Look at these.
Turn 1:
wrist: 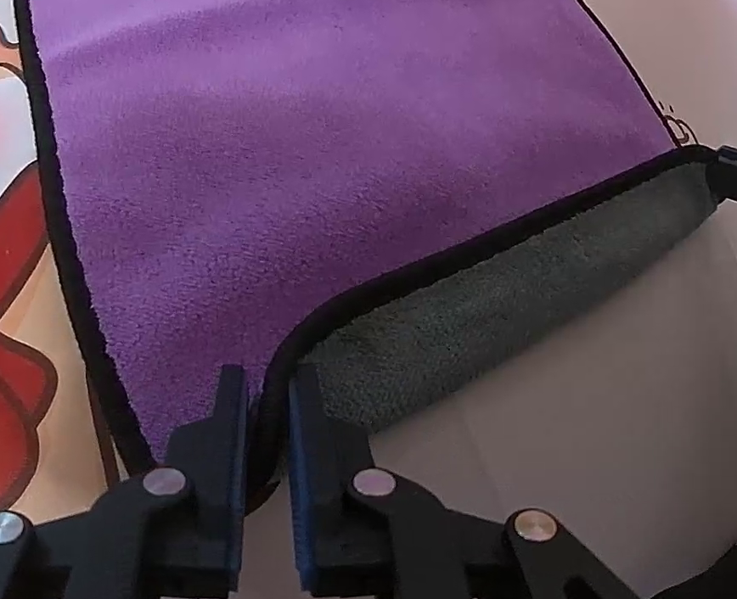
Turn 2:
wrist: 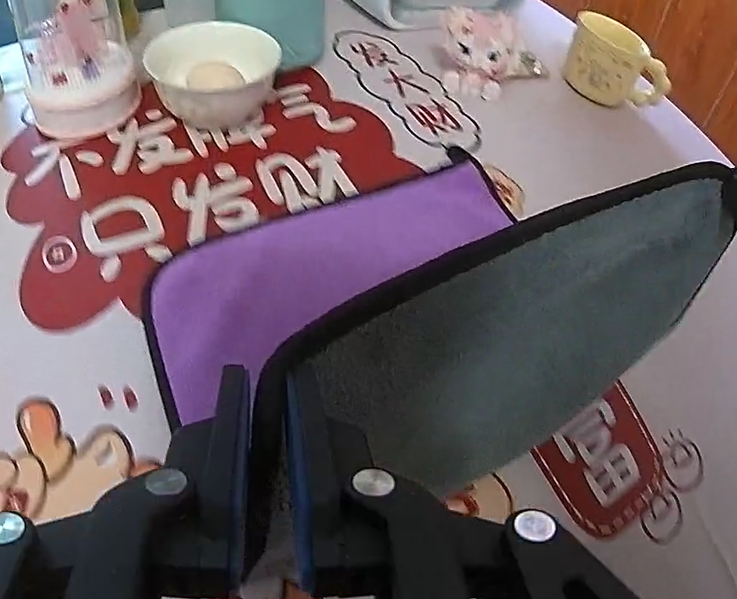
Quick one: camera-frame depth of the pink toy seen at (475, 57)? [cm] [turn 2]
47.6 cm
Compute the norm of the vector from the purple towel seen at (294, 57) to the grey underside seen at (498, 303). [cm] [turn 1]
11.5 cm
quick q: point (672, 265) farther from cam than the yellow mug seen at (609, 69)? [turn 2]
Nope
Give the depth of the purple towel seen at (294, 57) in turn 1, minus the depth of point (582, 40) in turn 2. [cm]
-33.4 cm
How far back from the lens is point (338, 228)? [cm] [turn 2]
36.8 cm
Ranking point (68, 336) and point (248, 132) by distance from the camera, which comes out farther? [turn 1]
Point (248, 132)
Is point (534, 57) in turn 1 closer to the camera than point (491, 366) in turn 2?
Nope
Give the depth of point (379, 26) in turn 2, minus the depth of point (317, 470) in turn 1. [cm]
48.2 cm
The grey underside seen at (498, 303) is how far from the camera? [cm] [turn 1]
16.3 cm
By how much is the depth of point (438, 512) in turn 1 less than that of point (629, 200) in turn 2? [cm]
11.3 cm
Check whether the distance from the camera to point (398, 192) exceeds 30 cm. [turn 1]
Nope
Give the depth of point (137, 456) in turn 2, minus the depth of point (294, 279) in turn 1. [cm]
10.6 cm
